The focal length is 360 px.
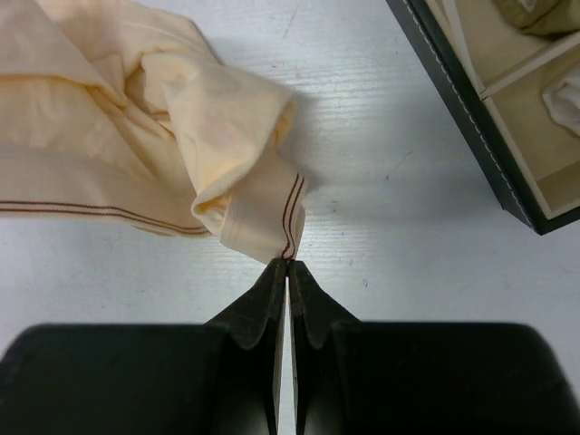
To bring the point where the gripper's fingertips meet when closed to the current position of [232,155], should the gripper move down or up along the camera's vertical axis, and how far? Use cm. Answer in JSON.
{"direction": "up", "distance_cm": 4.4}

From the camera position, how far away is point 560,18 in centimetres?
14.1

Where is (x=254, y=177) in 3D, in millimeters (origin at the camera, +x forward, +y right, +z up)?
(159, -15, 17)

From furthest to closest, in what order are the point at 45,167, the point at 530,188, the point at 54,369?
the point at 45,167
the point at 530,188
the point at 54,369

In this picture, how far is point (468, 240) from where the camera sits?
0.667 feet

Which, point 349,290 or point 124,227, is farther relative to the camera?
point 124,227

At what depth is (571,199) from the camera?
0.472 feet

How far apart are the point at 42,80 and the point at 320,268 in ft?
0.603

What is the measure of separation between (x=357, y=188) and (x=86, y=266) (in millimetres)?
216

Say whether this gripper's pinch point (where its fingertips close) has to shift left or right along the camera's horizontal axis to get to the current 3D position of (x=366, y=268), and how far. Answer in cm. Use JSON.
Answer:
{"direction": "right", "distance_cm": 5.2}

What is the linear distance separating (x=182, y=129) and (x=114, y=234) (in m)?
0.142

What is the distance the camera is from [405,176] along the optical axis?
20.2 centimetres

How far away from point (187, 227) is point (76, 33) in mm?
126

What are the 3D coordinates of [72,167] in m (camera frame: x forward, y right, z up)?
(0.171, -0.105, 0.024)

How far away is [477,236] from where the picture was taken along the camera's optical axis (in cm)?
20.1

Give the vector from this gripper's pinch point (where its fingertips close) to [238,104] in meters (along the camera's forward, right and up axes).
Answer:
(0.013, -0.019, 0.069)

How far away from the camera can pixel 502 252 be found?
200 mm

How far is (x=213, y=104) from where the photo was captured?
0.159 metres

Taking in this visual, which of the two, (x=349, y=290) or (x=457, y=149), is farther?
(x=349, y=290)

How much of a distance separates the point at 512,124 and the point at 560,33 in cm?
4.1

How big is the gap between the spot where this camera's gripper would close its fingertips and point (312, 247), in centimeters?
8.0

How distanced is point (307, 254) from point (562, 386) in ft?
0.655

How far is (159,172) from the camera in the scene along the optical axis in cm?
21.4

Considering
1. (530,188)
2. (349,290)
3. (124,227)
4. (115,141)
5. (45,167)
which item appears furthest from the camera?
(124,227)

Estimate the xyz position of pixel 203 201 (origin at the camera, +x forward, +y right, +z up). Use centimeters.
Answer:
(15.0, -3.6, 0.6)

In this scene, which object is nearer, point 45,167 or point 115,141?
point 45,167

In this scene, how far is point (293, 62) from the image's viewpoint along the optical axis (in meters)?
0.200
